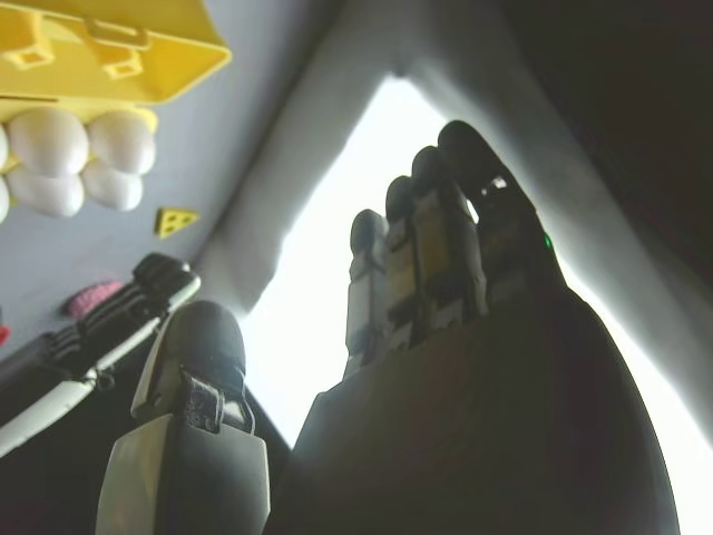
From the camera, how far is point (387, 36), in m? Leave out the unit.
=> 0.320
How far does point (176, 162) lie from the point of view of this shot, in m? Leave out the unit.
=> 0.377
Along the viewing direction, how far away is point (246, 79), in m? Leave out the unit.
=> 0.346
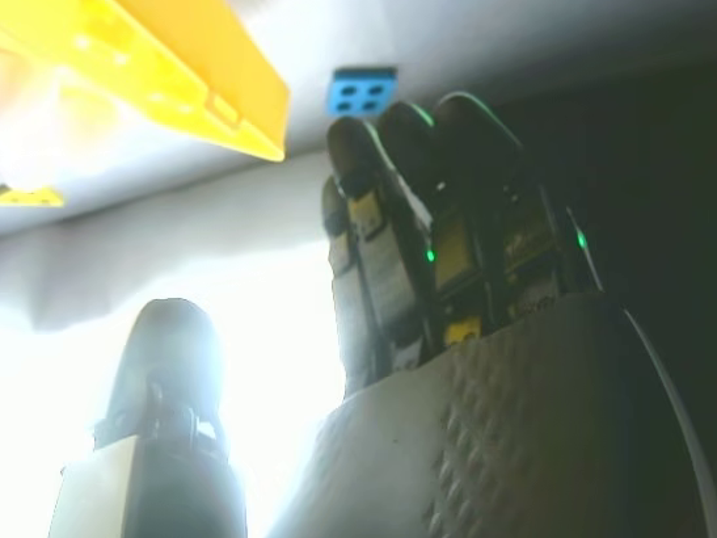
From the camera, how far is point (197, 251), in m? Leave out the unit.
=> 0.451
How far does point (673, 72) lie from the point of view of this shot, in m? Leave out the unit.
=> 0.403
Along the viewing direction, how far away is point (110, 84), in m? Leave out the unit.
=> 0.242
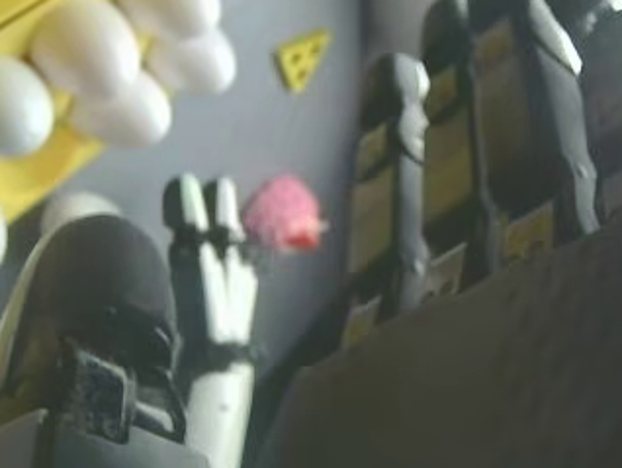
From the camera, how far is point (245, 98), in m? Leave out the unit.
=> 0.475
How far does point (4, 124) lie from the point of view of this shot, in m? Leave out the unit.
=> 0.263
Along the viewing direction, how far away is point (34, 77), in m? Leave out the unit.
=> 0.274
